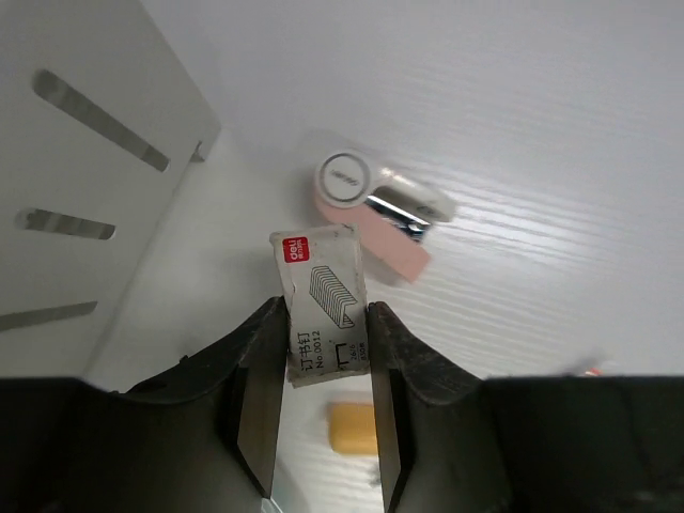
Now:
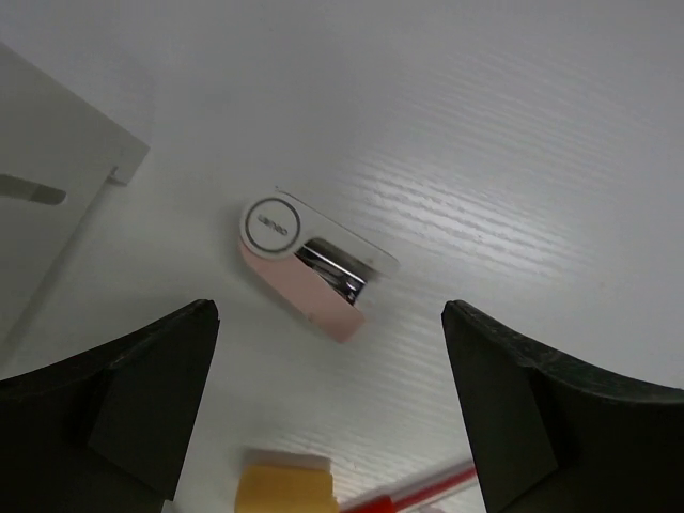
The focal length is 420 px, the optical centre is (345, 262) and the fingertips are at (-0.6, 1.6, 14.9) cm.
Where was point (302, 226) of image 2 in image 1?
[371, 176]
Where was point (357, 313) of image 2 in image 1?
[423, 252]
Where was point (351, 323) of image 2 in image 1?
[418, 261]
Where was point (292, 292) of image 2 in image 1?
[365, 235]
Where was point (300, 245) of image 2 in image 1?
[369, 193]
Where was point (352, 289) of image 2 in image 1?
[416, 230]
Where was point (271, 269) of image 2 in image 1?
[345, 217]
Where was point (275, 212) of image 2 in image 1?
[345, 165]
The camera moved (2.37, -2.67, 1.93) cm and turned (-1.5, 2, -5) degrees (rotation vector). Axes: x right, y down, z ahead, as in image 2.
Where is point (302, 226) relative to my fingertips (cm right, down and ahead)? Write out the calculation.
In image 1: (371, 176)
Lens distortion: small
Without the rotation = (371, 176) rotated by (1.5, -2, 5) degrees = (364, 167)
Parallax in x = 364 - 302 = 62 px
Pixels from centre = 364 - 345 = 19 px
Depth = (focal length * move right - pixels from centre * move ahead) / parallax = (420 * 2.37 - 19 * 1.93) / 62 = (995.4 - 36.67) / 62 = 958.73 / 62 = 15.5 cm
Right of the camera = (x - centre x) * depth / focal length = (302 - 345) * 15.5 / 420 = -1.6 cm
Down from the camera = (y - centre y) * depth / focal length = (226 - 262) * 15.5 / 420 = -1.3 cm
From the fingertips = (right, down, depth) - fingertips = (-1.6, -1.3, 15.5) - (-0.6, 1.6, 14.9) = (-1.0, -2.9, 0.6) cm
Between the fingers? no
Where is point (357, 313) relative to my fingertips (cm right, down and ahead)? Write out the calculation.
In image 1: (423, 252)
Lens distortion: small
Without the rotation = (423, 252) rotated by (1.5, -2, 5) degrees = (409, 247)
Parallax in y = 247 - 313 = -66 px
Pixels from centre = 247 - 262 = -15 px
Depth = (focal length * move down - pixels from centre * move ahead) / parallax = (420 * (-2.67) - (-15) * 1.93) / (-66) = (-1121.4 - (-28.95)) / (-66) = -1092.45 / (-66) = 16.6 cm
Right of the camera = (x - centre x) * depth / focal length = (357 - 345) * 16.6 / 420 = 0.5 cm
Down from the camera = (y - centre y) * depth / focal length = (313 - 262) * 16.6 / 420 = 2.0 cm
From the fingertips = (right, down, depth) - fingertips = (0.5, 2.0, 16.6) - (-0.6, 1.6, 14.9) = (1.1, 0.4, 1.7) cm
Between the fingers? maybe
